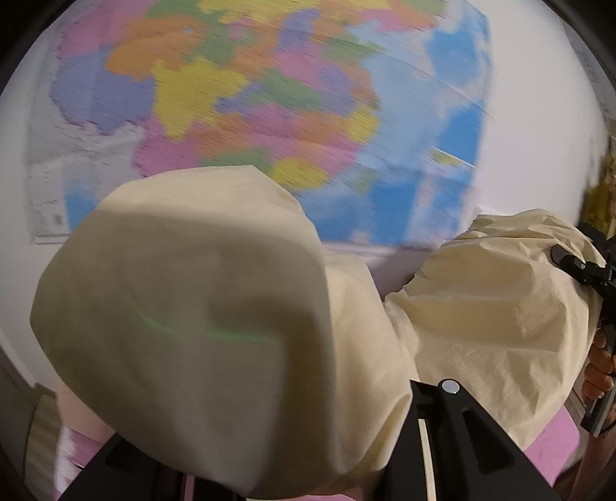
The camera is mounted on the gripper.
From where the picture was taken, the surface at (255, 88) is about 24.2 cm away.
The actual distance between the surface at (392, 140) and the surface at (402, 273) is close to 25.3 cm.
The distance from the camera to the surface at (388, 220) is 37.9 cm.
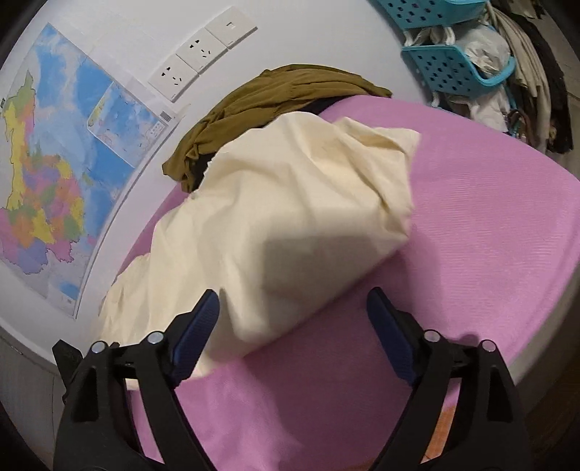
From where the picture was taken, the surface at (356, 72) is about 44.4 cm away.
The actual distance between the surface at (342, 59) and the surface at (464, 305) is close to 57.6 cm.
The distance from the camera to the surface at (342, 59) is 41.6 cm.
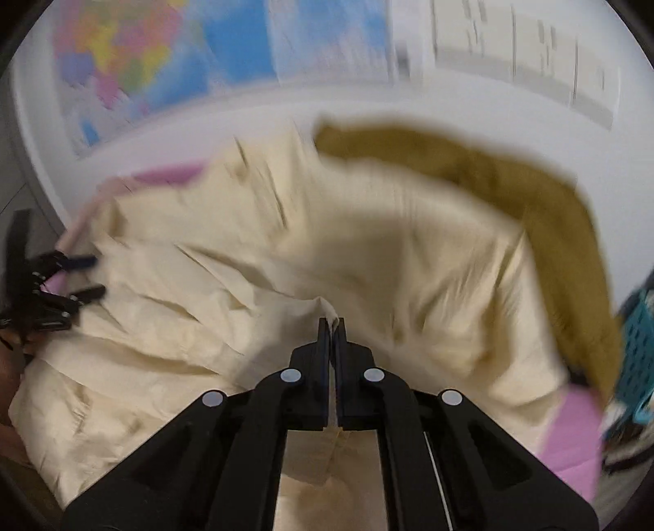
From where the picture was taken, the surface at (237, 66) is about 24.1 cm away.
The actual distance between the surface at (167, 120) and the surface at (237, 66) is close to 18.7 cm.
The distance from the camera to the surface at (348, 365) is 8.1 cm.
